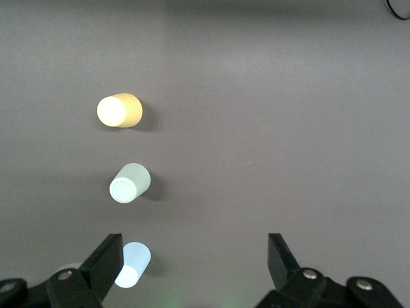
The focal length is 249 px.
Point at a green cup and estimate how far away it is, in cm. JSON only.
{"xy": [129, 183], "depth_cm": 49.5}
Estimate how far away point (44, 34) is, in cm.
52.0
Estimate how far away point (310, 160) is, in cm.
58.0
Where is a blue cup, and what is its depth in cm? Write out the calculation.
Pixel: (133, 264)
Opposite edges: (128, 287), (139, 242)
Size in the image = sqrt((139 - 128)**2 + (287 - 242)**2) = 46 px
Actual size ~ 10.6 cm
Distance from the camera = focal length * actual size / size in the image = 249 * 10.6 / 46 = 57.4 cm
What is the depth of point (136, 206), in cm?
60.2
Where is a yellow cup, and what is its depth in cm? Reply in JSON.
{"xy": [119, 111], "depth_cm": 47.1}
